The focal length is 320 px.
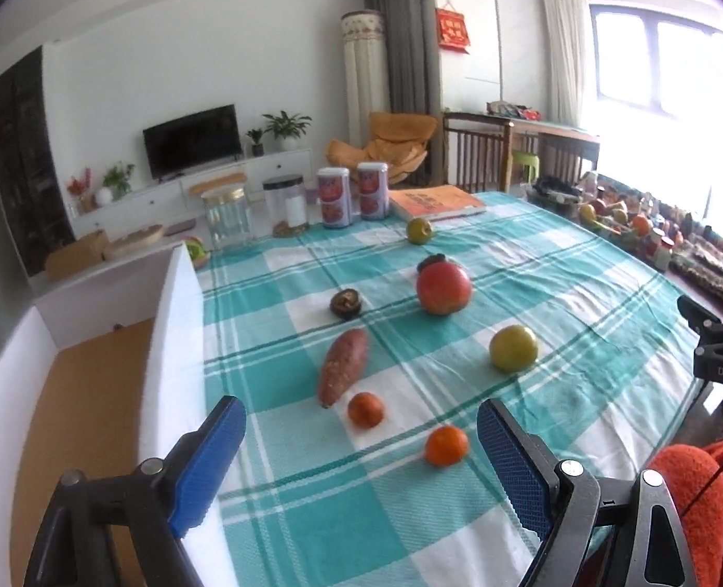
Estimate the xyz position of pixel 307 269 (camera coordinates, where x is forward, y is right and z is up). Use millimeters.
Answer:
(511, -87, 40)

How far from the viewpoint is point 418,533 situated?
0.584 ft

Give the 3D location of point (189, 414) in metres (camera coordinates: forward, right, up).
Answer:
(0.228, -0.145, -0.100)

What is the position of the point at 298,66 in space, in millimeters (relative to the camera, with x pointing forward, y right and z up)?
(2351, -560, 2087)

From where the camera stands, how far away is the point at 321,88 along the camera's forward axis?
253.8 centimetres

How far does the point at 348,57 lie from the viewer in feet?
7.585

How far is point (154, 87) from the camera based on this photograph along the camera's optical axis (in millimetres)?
1916

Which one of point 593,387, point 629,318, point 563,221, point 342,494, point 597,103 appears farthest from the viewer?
point 597,103

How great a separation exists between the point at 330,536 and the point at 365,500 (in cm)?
4.0

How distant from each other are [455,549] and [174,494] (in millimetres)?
202

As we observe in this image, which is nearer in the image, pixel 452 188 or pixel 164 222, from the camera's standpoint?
pixel 452 188

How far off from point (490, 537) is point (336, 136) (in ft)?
10.356

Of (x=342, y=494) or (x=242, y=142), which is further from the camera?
(x=242, y=142)

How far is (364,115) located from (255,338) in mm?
2729

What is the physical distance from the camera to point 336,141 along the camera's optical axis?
2081 mm

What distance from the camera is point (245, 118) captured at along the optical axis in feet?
7.934

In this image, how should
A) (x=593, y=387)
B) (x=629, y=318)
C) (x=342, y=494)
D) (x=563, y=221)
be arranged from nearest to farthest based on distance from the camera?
(x=342, y=494), (x=593, y=387), (x=629, y=318), (x=563, y=221)

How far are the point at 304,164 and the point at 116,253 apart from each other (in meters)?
1.817

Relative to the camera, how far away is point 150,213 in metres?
2.300

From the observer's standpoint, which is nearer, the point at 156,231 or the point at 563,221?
the point at 563,221

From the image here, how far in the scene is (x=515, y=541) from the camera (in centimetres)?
15.9

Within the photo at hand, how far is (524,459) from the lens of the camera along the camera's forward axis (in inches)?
2.81

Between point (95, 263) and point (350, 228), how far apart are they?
8.406ft
